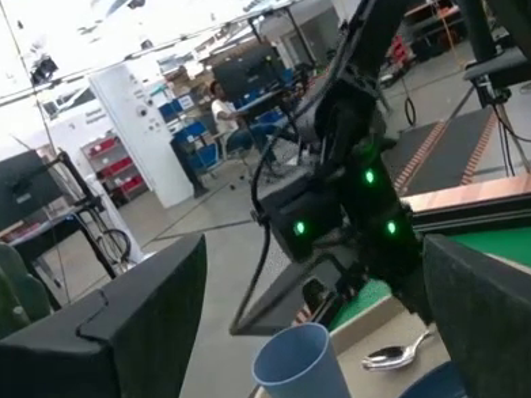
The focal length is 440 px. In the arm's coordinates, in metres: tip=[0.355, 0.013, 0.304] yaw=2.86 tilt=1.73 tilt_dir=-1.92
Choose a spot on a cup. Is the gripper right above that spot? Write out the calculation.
Cup: pixel (306, 345)
Spot straight below the gripper: below the image
Gap right in the image ≈ -0.073 m
Gap up in the image ≈ 0.356 m
Image right, in the arm's axes = (cos(yaw), sin(yaw)) = (cos(2.86), sin(2.86)) = (-0.961, 0.278)
Image up, in the arm's axes = (-sin(yaw), cos(yaw)) = (-0.278, -0.961)
Move = gap right · image right + gap up · image up = -0.073 · (-0.961, 0.278) + 0.356 · (-0.278, -0.961) = (-0.029, -0.362) m
New position = tip + move = (0.355, 0.013) + (-0.029, -0.362) = (0.326, -0.349) m
Length of the move = √((-0.029)² + (-0.362)²) = 0.363 m
Lined up (within 0.02 m)? 0.363 ≥ 0.02, so no
